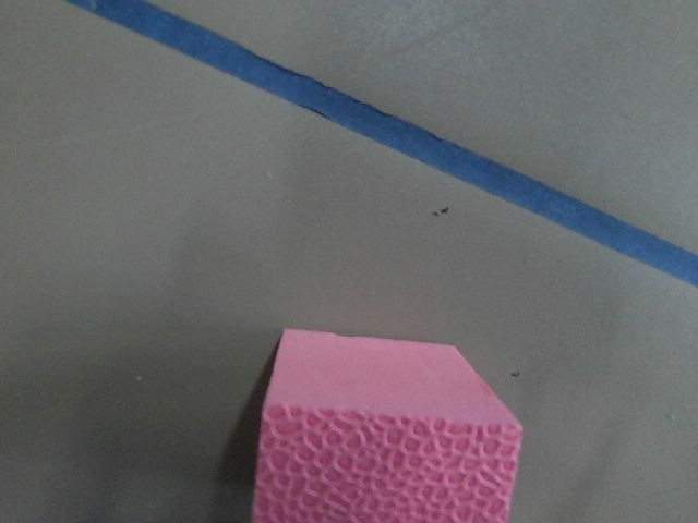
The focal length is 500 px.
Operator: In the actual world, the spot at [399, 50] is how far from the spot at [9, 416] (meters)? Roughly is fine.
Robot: 0.18 m
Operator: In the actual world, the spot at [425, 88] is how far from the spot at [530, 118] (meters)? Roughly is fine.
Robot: 0.04 m
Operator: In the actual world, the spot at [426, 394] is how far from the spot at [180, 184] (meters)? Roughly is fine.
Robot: 0.10 m
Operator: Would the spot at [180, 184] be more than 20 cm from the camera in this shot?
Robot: no
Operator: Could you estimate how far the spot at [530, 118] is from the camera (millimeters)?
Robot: 170 mm
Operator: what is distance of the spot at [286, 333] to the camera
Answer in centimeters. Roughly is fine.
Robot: 17 cm
